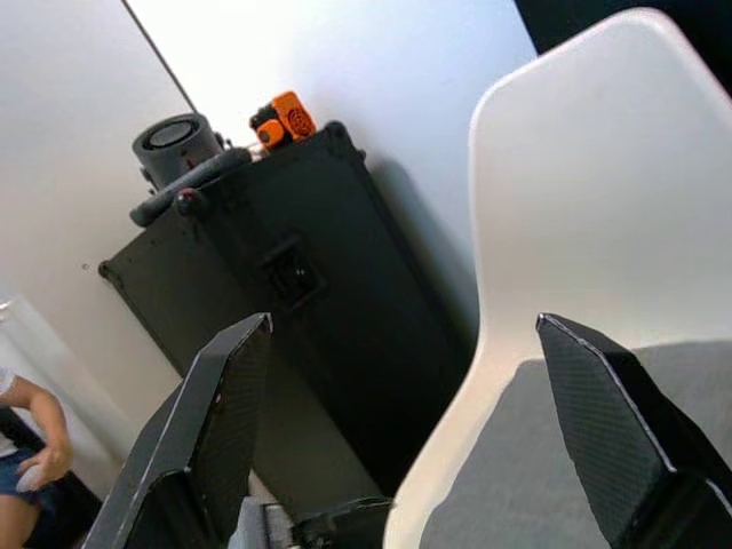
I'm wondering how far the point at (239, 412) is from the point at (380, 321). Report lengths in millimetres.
roughly 714 mm

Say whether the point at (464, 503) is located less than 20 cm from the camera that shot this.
no

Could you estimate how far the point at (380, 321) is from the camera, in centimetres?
roughly 79.3 cm

